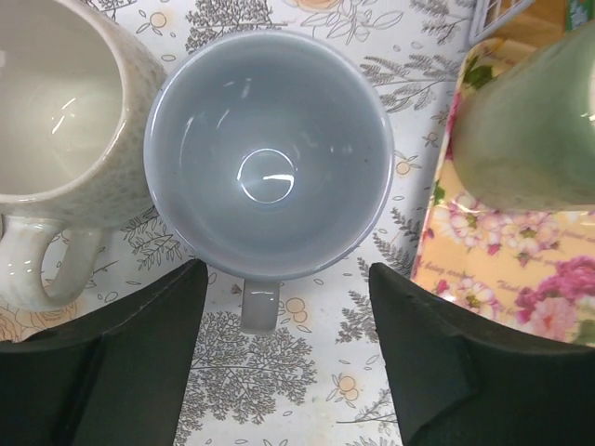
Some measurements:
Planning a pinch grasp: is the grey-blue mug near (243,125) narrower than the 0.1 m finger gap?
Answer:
Yes.
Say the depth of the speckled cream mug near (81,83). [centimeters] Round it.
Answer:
Approximately 20 cm.
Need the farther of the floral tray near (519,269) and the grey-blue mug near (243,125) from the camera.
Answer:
The floral tray.
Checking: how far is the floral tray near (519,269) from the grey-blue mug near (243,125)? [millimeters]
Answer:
Approximately 194 mm.
